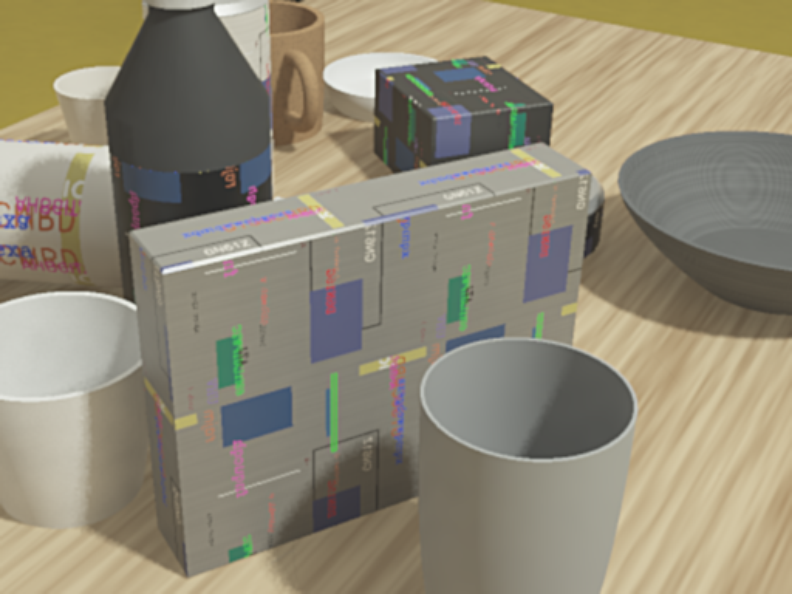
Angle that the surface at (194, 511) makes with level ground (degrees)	90
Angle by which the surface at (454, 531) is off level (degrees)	88
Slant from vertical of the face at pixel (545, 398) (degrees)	1
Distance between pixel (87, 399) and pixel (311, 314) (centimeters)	8.5
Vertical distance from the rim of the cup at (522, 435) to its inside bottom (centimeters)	8.8
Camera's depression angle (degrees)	30
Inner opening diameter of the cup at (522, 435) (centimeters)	6.5
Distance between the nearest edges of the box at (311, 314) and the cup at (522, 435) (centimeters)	3.5
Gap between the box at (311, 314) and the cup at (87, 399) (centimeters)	0.9
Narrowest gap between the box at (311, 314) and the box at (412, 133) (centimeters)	19.8
